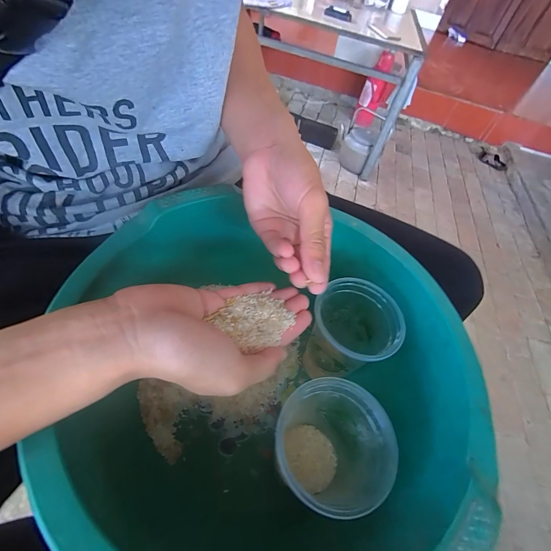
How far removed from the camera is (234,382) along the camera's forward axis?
0.619 ft

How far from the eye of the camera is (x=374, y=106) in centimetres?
180.4

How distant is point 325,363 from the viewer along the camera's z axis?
1.050 ft

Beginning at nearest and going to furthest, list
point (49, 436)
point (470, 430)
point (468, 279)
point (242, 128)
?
point (49, 436)
point (470, 430)
point (242, 128)
point (468, 279)

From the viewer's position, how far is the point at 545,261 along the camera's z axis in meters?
1.297

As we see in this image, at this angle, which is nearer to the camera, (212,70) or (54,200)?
(212,70)

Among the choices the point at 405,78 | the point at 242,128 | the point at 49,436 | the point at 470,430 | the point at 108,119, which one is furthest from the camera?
the point at 405,78

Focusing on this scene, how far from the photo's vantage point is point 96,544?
0.498ft

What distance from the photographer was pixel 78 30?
0.188 meters

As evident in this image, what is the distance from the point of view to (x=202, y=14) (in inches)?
9.09

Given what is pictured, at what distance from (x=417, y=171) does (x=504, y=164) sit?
2.076 feet

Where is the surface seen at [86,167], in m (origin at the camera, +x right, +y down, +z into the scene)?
(-0.181, -0.103, 0.293)

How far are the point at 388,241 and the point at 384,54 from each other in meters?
1.811

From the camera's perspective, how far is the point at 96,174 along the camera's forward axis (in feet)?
0.975

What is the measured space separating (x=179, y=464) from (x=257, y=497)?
8.4 centimetres

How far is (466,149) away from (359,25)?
1074 millimetres

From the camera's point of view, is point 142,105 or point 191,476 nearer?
point 142,105

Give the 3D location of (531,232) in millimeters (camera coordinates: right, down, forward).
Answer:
(1263, -209, 1426)

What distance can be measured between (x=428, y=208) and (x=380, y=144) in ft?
1.321

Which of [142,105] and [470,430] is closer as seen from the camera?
[470,430]

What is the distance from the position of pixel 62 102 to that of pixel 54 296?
14.9 cm

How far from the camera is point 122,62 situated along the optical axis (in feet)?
0.713

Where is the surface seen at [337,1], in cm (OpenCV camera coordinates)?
(29.3, -128.6, 140.4)
